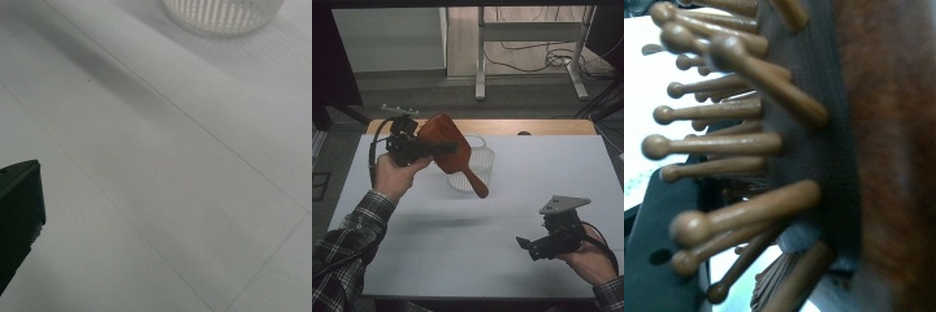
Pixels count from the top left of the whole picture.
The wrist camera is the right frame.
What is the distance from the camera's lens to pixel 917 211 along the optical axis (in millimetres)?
49

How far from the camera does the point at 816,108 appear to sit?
0.200 feet

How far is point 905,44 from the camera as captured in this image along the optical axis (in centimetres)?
4.7

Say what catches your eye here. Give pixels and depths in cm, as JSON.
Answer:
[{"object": "hairbrush", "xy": [913, 156], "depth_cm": 4.8}]

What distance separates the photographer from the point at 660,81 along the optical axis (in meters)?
0.388

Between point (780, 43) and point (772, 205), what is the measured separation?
0.040 metres

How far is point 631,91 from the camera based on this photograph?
0.355m

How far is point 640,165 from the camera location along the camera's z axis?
30.6cm

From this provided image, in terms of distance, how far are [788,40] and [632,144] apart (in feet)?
0.983

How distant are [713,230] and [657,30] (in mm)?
478

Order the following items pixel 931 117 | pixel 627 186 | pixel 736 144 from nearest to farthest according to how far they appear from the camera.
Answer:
pixel 931 117 → pixel 736 144 → pixel 627 186

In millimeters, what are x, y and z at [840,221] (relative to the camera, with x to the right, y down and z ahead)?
(13, 14, 61)

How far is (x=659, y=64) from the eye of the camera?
15.93 inches

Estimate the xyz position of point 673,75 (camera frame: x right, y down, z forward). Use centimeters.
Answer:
(-15.4, -11.6, 40.5)

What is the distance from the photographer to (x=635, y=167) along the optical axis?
303 millimetres

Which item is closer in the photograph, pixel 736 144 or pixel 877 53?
pixel 877 53

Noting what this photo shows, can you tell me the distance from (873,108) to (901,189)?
0.015 m

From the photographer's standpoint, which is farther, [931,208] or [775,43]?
[775,43]
